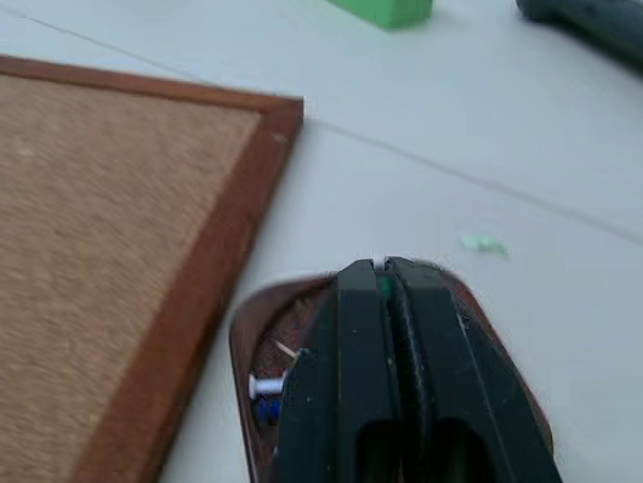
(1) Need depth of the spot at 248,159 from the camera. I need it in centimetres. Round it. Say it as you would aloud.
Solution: twenty-three centimetres
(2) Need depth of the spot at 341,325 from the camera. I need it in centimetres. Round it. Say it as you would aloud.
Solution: seven centimetres
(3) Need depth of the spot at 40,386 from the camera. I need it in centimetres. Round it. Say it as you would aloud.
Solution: fourteen centimetres
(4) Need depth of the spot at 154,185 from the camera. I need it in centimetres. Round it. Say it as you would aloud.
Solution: twenty-one centimetres
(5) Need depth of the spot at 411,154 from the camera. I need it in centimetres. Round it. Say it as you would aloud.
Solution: twenty-six centimetres
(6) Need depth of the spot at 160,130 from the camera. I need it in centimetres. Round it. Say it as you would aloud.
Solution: twenty-four centimetres
